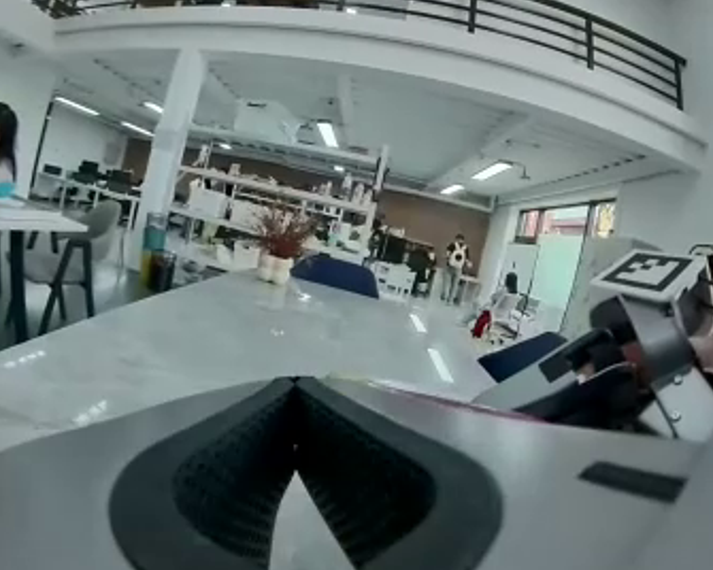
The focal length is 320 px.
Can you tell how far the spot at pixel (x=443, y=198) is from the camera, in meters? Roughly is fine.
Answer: About 6.29 meters from the camera.
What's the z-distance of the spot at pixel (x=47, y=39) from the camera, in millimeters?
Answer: Estimated at 2118 millimeters.
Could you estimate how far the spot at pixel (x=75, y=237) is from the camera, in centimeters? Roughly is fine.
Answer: Approximately 111 centimeters.
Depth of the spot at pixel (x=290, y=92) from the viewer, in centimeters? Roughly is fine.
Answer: Depth: 383 centimeters.
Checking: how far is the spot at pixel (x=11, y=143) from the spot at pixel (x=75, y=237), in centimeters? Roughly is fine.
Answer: About 77 centimeters, straight-line.
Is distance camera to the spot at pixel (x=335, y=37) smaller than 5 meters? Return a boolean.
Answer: True
